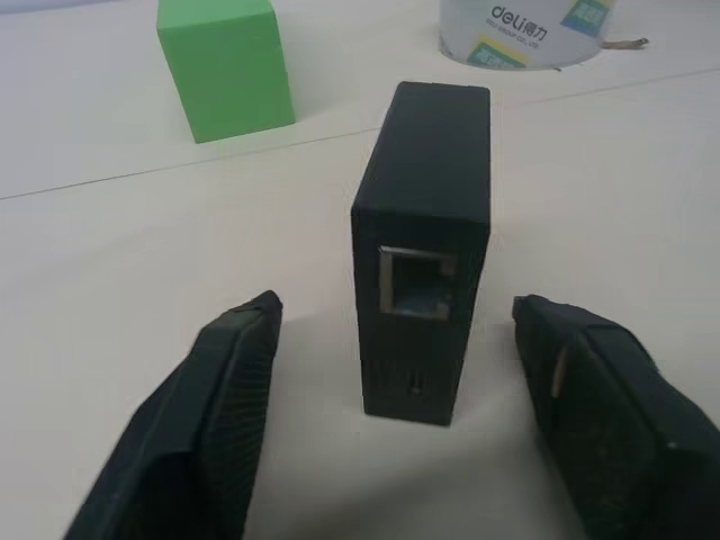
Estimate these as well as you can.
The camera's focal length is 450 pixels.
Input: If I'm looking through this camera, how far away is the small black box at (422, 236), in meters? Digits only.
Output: 0.067
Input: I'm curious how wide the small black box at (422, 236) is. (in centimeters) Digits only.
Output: 2.1
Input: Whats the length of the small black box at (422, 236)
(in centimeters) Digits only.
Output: 7.6
